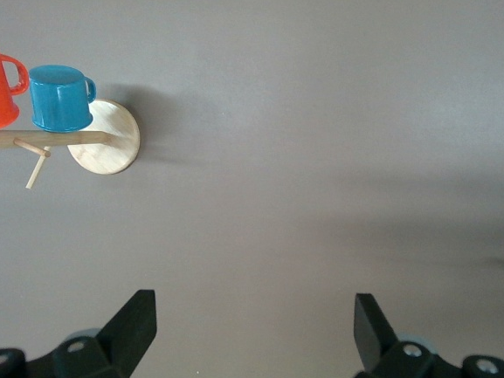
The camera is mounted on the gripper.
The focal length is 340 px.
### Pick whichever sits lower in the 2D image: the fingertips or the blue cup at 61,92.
In the 2D image, the fingertips appear lower than the blue cup at 61,92.

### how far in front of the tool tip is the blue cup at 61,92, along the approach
Estimated 11.1 in.

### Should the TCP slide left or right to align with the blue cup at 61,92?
From what I can see, left.

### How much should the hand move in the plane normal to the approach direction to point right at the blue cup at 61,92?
You'd move 10.5 in left and 6.1 in up.

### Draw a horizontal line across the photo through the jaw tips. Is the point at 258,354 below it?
Yes.

